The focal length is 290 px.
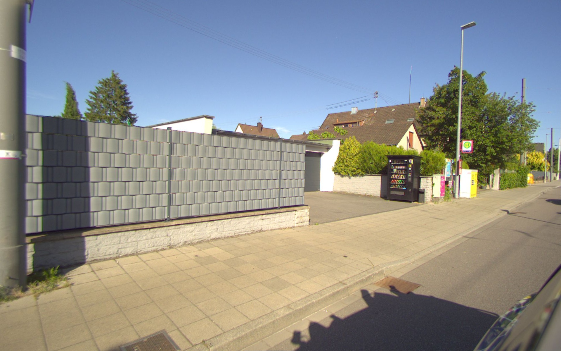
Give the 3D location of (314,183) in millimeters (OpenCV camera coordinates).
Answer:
(2079, 603, 16031)

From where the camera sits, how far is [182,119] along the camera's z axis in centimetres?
1069

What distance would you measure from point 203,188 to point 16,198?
2583 millimetres

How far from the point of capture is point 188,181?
497cm

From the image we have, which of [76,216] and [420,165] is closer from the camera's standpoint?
[76,216]

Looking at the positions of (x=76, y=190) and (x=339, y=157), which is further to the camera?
(x=339, y=157)

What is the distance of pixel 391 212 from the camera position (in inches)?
368

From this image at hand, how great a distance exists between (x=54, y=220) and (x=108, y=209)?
625 mm

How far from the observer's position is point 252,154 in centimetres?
590

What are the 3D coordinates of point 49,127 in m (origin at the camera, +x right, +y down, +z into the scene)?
(-2.87, -0.55, 3.67)

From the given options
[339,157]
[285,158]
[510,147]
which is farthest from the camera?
[510,147]

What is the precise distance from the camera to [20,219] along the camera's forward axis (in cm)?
302

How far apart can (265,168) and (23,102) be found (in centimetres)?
401

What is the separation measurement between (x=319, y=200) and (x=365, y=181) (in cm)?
445

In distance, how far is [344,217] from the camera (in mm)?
8196

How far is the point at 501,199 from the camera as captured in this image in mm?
15170

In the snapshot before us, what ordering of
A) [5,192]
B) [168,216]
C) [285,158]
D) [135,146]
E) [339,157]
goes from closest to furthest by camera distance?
[5,192]
[135,146]
[168,216]
[285,158]
[339,157]

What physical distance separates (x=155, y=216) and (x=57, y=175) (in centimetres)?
140

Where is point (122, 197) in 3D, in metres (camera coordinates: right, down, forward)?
(-2.28, 0.35, 4.28)

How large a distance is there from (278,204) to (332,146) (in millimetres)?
10461

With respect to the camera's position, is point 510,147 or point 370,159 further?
point 510,147

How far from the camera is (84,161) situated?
155 inches

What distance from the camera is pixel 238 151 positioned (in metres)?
5.66
